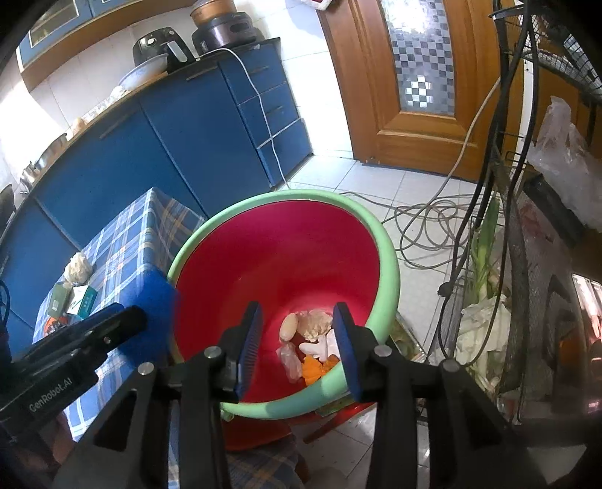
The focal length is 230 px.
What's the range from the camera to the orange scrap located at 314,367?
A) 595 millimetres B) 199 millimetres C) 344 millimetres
C
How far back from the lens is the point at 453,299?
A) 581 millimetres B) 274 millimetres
A
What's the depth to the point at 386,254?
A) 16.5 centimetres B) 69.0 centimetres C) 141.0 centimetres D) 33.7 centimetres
A
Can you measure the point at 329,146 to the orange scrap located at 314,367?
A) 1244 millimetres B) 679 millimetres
A
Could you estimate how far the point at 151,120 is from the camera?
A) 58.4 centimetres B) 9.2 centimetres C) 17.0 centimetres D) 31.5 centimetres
A
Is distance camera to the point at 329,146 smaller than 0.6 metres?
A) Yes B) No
B
